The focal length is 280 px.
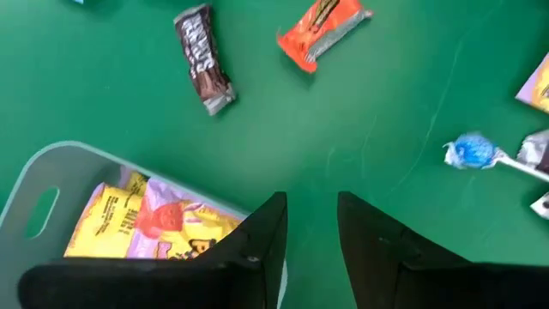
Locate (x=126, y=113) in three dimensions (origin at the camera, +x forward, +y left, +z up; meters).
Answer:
(0.213, 0.116, 0.034)

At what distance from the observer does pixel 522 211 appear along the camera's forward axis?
0.603 ft

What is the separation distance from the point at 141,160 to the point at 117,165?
0.016 meters

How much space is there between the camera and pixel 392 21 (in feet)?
0.648

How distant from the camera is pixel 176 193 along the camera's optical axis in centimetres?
17.6

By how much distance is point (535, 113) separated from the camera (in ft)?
0.609

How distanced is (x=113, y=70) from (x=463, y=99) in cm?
26.0

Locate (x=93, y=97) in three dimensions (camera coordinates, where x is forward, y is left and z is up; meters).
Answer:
(0.216, 0.144, 0.047)

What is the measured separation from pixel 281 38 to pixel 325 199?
0.378ft

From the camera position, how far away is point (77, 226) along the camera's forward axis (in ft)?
0.597

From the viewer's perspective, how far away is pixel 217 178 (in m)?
0.204

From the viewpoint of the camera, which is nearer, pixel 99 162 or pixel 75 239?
pixel 75 239

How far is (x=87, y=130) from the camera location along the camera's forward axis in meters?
0.215

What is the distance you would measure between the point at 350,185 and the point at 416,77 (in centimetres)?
8.9

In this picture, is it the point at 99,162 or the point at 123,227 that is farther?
the point at 99,162

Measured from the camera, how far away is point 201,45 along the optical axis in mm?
190

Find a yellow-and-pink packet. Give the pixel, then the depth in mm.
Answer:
(147, 225), 172 mm
